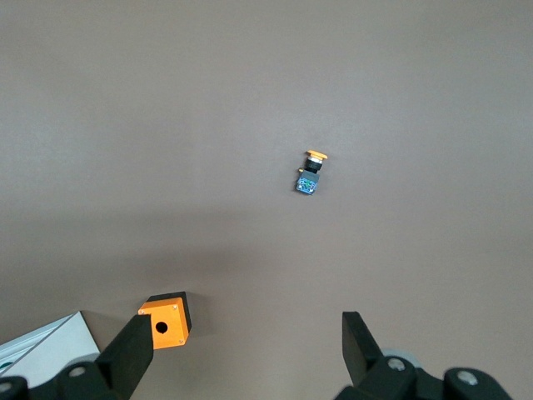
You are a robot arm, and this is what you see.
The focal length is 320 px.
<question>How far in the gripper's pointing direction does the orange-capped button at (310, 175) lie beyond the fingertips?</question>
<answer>Around 43 centimeters forward.</answer>
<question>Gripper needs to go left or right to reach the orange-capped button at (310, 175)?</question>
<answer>Right!</answer>
